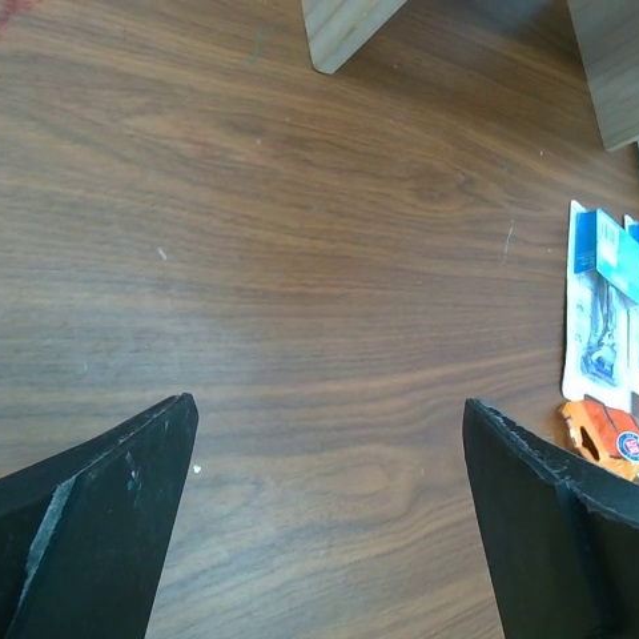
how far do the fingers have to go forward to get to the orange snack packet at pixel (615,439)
Approx. 12.0 cm.
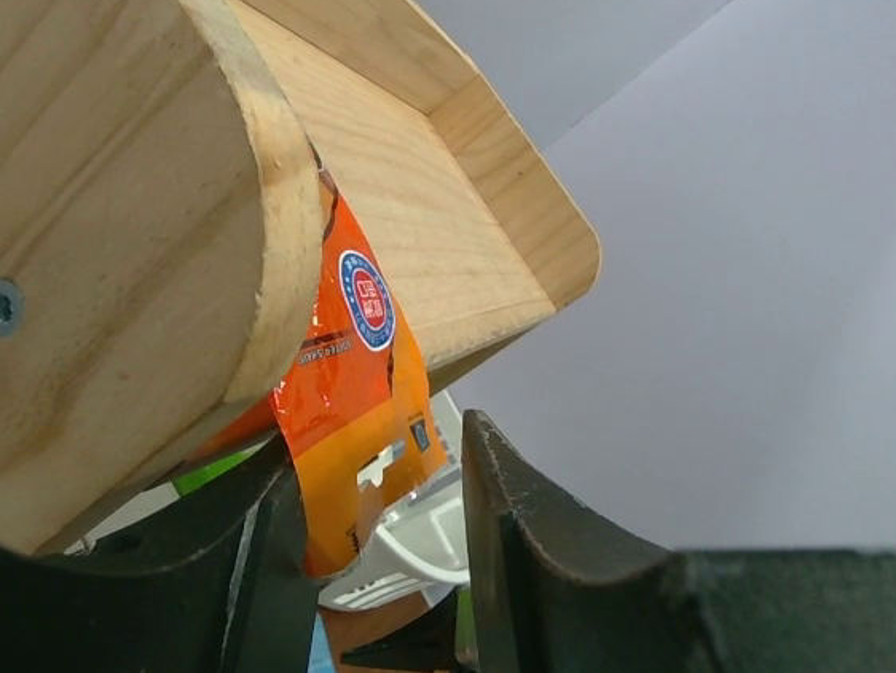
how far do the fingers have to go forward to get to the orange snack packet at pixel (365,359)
Approx. 0.6 cm.
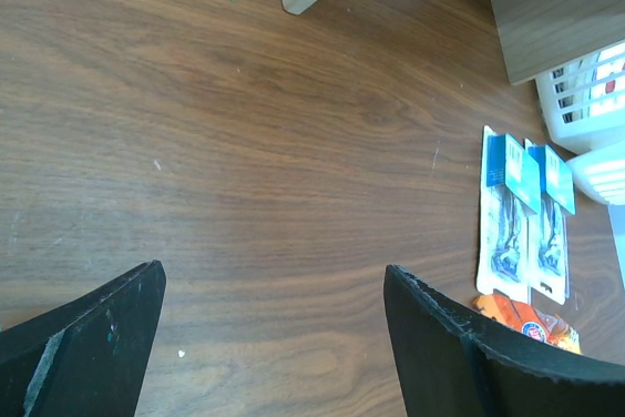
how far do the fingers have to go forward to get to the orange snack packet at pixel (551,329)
Approx. 10.6 cm.
